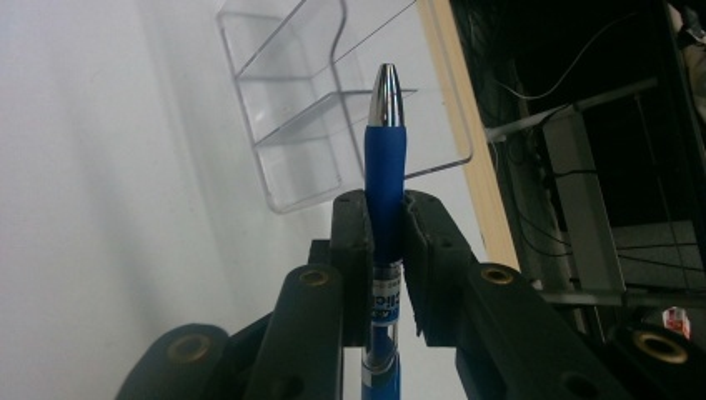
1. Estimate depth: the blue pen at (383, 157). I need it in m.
0.090 m
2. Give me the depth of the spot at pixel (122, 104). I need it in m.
0.175 m
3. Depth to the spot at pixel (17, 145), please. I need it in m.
0.147 m
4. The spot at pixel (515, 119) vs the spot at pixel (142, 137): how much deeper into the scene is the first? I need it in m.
1.690 m
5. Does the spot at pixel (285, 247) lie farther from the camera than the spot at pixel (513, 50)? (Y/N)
N
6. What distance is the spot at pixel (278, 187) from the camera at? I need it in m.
0.221 m
